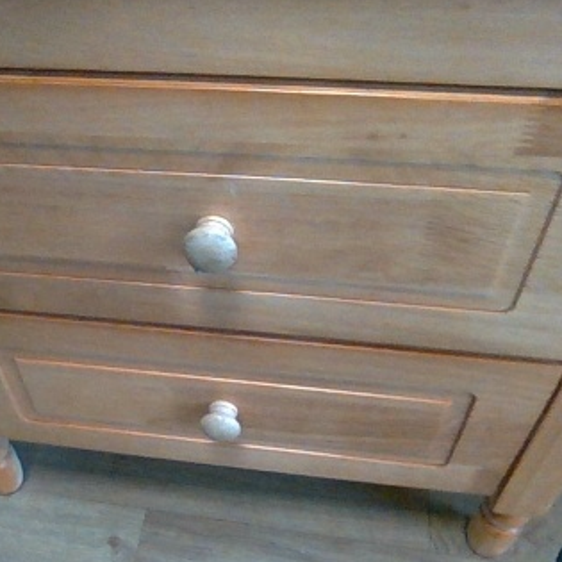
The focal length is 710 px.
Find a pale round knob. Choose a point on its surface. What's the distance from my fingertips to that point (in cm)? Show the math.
Where the fingertips would meet: pixel (251, 546), depth ~ 10.0 cm
Pale round knob: pixel (213, 248), depth ~ 31.7 cm
Forward = object depth - fingertip depth = 31.7 - 10.0 = 21.7 cm
Right of the fingertips ~ 0.0 cm
Down from the fingertips ~ -8.4 cm
Total distance = sqrt(forward**2 + right**2 + down**2) = sqrt(21.7**2 + 0.0**2 + (-8.4)**2) = 23.3 cm
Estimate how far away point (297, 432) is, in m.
0.452
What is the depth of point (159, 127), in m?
0.294
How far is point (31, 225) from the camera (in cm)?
35.1
